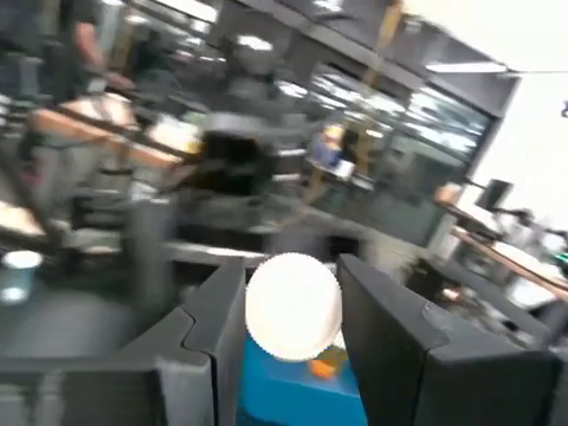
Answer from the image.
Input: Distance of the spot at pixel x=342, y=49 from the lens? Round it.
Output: 4.8 metres.
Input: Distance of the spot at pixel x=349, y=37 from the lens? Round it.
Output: 4.8 metres.
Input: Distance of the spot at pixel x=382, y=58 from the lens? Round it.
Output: 4.9 metres.
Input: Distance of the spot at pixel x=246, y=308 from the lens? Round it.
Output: 0.1 metres.
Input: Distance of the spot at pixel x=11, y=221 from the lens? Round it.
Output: 0.6 metres.
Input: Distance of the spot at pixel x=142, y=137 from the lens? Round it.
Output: 1.6 metres.
